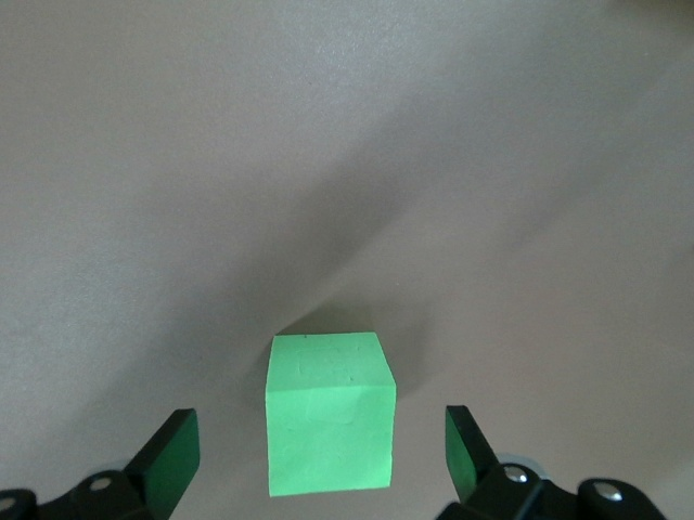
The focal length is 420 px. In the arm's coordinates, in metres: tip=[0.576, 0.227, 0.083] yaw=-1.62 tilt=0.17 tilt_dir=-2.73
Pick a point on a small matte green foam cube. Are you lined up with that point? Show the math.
Small matte green foam cube: at (331, 384)
Spot straight below the gripper: (318, 324)
Gap right in the picture ~ 0.005 m
Gap up in the picture ~ -0.007 m
Picture right, in the arm's axes = (cos(yaw), sin(yaw)) = (cos(-1.62), sin(-1.62)) = (-0.049, -0.999)
Picture up, in the arm's axes = (-sin(yaw), cos(yaw)) = (0.999, -0.049)
Move = gap right * picture right + gap up * picture up = 0.005 * (-0.049, -0.999) + (-0.007) * (0.999, -0.049) = (-0.007, -0.005) m
New position = tip + move = (0.576, 0.227) + (-0.007, -0.005) = (0.569, 0.222) m
Length of the move = sqrt((-0.007)**2 + (-0.005)**2) = 0.009 m
Lined up (within 0.02 m)? 0.009 < 0.02, so yes
